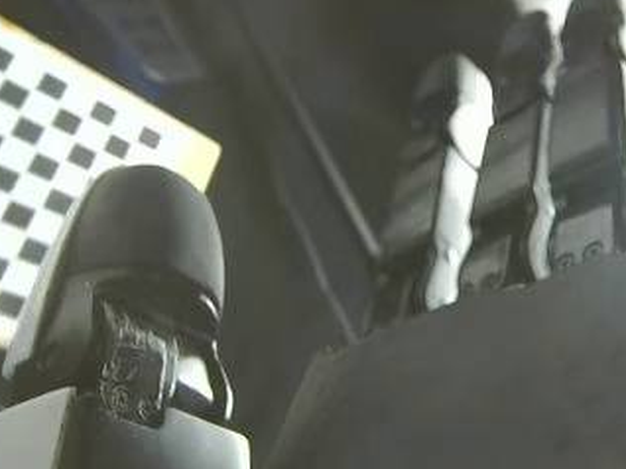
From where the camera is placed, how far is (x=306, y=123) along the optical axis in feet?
3.091

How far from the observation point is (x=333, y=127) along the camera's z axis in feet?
3.115

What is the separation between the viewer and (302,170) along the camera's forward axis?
3.079ft

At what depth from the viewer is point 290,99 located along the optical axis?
3.087ft
